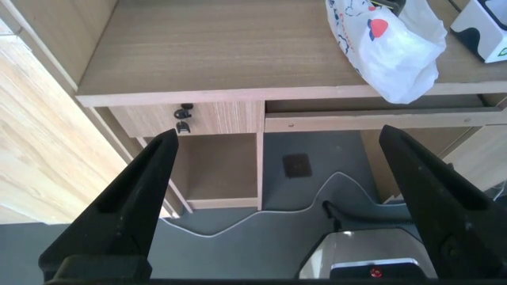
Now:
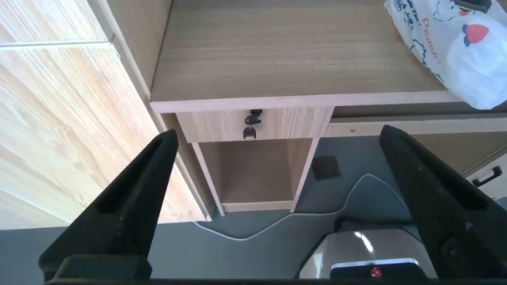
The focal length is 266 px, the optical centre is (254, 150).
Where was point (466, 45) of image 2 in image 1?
[372, 39]
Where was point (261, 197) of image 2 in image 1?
[226, 194]
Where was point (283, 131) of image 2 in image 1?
[221, 126]
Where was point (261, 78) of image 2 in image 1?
[189, 73]
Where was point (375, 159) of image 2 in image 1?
[346, 157]
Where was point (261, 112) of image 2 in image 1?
[192, 106]
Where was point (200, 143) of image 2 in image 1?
[145, 138]
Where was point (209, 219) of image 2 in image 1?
[176, 216]
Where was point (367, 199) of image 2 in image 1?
[335, 197]
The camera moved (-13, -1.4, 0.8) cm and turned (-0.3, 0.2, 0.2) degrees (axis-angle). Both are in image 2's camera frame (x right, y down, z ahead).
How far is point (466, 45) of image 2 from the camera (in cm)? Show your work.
In image 1: (372, 39)
Lens distortion: small
With the camera's turn undone = (372, 39) rotated by (0.3, -0.2, -0.2) degrees = (371, 37)
Disparity in x = 371 - 466 = -95 px
Pixels from centre = 371 - 254 = 117 px
Depth = (focal length * move right - pixels from centre * move ahead) / disparity = (266 * (-13) - 117 * 0.8) / (-95) = (-3458 - 93.6) / (-95) = -3551.6 / (-95) = 37.4 cm
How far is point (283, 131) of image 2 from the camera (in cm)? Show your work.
In image 1: (221, 126)
Lens distortion: small
With the camera's turn undone = (221, 126) rotated by (0.3, -0.2, -0.2) degrees = (220, 125)
Disparity in x = 220 - 283 = -63 px
Pixels from centre = 220 - 254 = -34 px
Depth = (focal length * move right - pixels from centre * move ahead) / disparity = (266 * (-13) - (-34) * 0.8) / (-63) = (-3458 - (-27.2)) / (-63) = -3430.8 / (-63) = 54.5 cm
